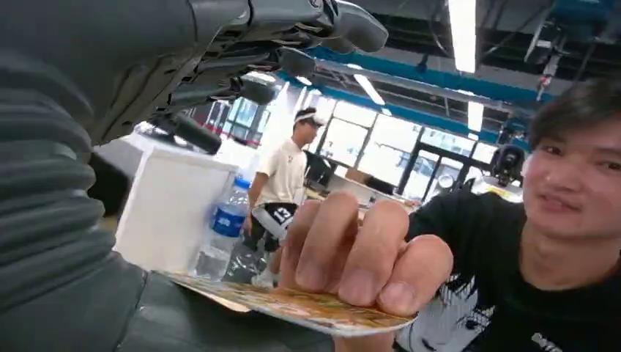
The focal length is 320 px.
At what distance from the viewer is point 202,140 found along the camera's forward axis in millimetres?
635

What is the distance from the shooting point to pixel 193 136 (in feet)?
2.035

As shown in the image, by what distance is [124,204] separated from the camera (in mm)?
517
